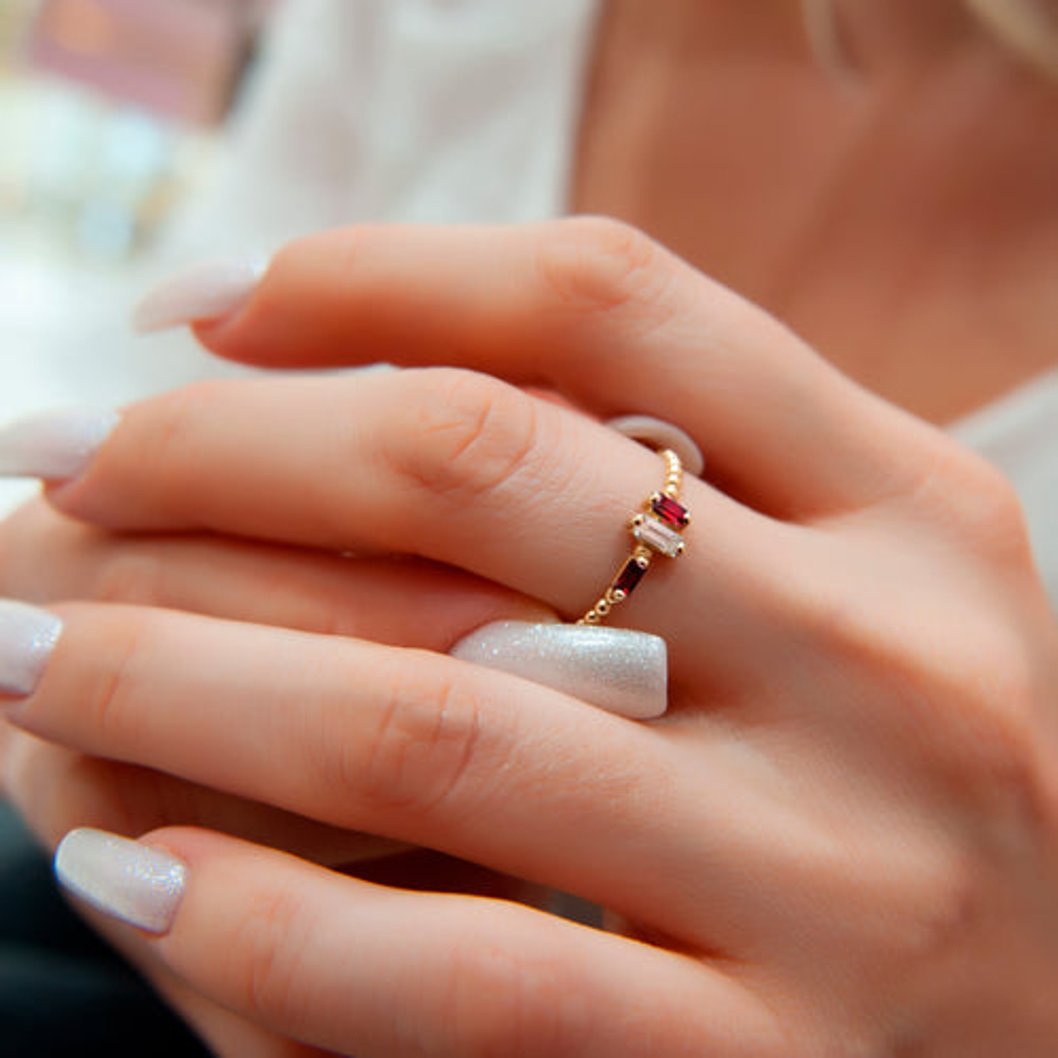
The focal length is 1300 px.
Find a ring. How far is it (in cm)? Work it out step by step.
Position in the image: (648, 538)
Edges: (597, 623), (682, 464)
Span in pixels = √((682 - 597)² + (623 - 464)²) = 180 px
True span ≈ 1.6 cm
Distance = focal length × true span / span in pixels = 1300 × 1.6 / 180 = 11.6 cm
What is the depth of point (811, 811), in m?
0.118
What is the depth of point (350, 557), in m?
0.126
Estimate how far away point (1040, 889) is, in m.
0.122
